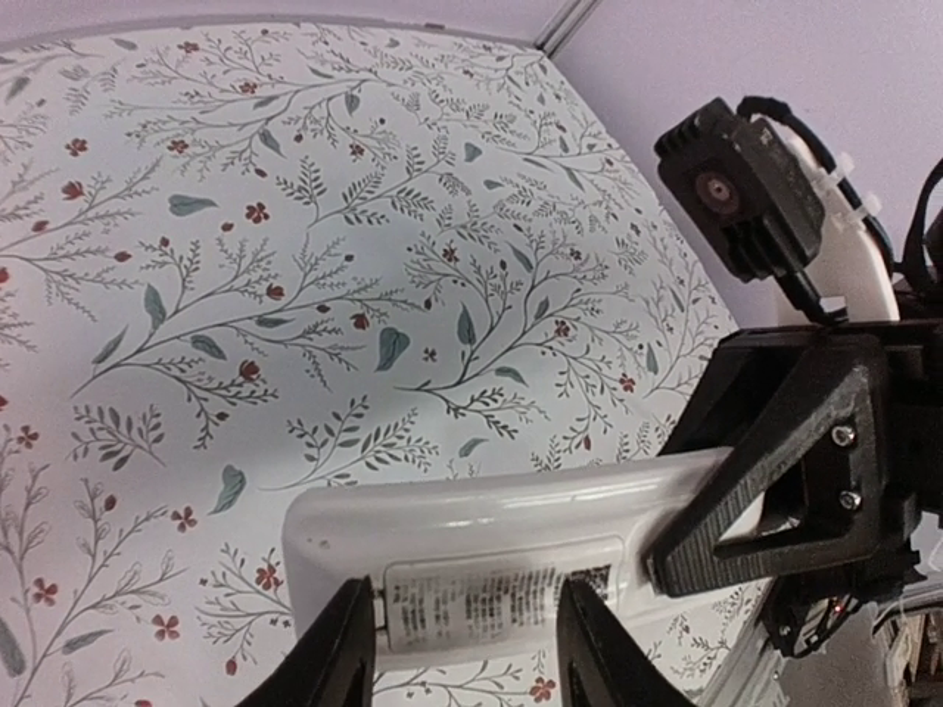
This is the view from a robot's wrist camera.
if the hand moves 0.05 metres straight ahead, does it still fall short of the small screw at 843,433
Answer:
No
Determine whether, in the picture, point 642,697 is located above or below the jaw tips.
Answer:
Below
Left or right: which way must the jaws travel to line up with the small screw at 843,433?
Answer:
Right
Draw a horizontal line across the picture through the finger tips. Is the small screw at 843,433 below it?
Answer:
No
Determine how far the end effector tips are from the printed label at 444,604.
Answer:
~0.9 centimetres
